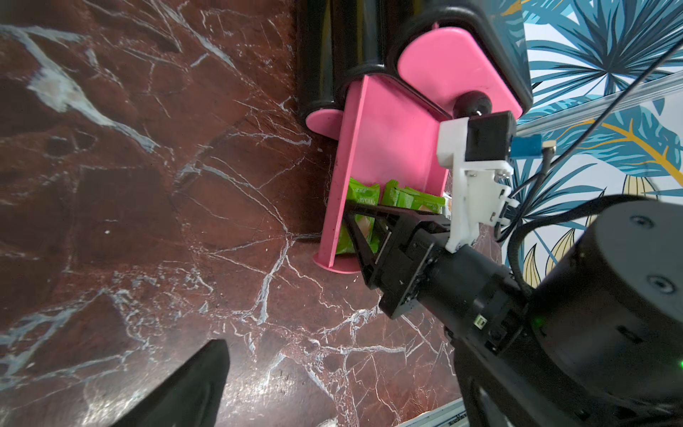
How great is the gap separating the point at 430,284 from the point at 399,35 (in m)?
0.160

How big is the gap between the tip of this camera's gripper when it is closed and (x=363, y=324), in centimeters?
22.7

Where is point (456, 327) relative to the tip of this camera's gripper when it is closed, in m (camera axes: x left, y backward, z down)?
(-0.078, -0.065, 0.022)

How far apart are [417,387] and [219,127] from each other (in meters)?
0.423

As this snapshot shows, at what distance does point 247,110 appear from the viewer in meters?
0.232

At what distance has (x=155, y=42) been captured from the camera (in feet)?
0.616

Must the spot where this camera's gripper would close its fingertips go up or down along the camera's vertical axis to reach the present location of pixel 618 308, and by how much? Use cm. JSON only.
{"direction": "up", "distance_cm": 1.8}

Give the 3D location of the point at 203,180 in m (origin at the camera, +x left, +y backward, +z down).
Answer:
(0.115, -0.200, -0.025)

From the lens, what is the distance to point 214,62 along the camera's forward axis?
0.711ft

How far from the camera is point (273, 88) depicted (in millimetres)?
255

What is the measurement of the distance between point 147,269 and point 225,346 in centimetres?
12.0

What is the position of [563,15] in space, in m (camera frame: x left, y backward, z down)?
(-0.460, -0.491, -0.381)

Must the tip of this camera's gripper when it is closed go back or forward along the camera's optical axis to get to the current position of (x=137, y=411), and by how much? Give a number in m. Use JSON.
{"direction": "back", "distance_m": 0.035}

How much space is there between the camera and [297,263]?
25.0 centimetres

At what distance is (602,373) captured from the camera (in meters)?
0.096

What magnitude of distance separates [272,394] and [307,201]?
17.7cm

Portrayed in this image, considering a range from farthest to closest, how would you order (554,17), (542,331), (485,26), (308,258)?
(554,17)
(308,258)
(485,26)
(542,331)

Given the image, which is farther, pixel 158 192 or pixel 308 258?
pixel 308 258

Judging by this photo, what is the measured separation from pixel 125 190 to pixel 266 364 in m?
0.174

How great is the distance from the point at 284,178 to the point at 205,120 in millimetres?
84

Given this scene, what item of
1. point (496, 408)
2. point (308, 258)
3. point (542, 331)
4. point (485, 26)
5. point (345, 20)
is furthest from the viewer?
point (308, 258)

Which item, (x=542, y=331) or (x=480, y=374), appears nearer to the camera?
(x=480, y=374)

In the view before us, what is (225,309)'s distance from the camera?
200 mm

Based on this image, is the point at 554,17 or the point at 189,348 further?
the point at 554,17

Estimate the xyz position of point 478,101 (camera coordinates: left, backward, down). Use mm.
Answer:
(-116, -201, -87)

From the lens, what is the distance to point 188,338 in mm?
181

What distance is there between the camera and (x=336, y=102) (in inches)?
8.76
